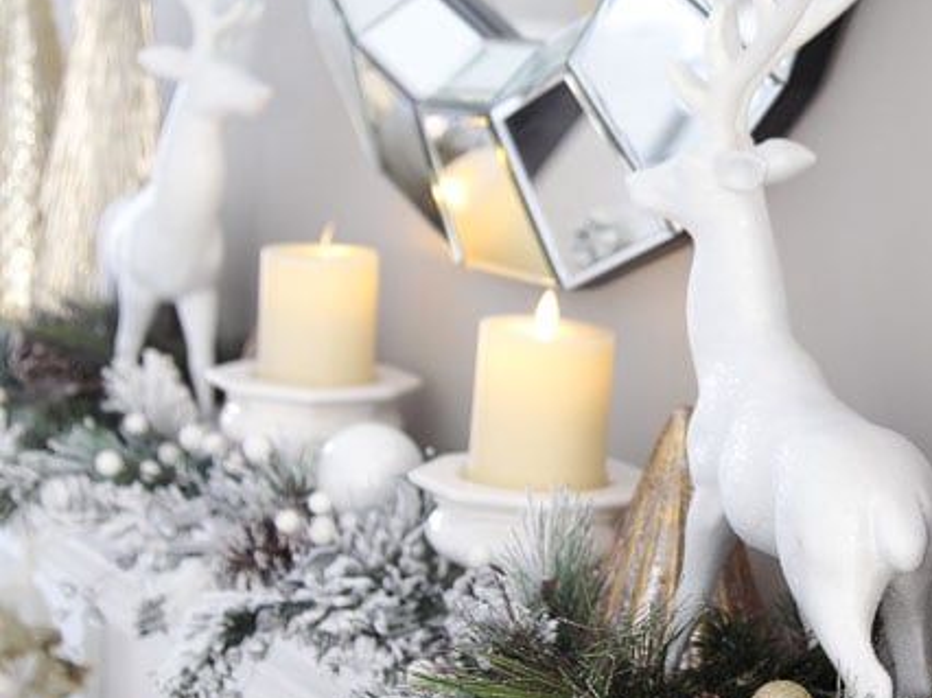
Prompt: What length does the white pillar candle located at (541,401) have?
Response: About 0.10 m

Prompt: How much is the width of the white pillar candle located at (541,401)?
Response: About 0.07 m

Prompt: The white candle holder located at (513,510) length?
Response: About 0.10 m

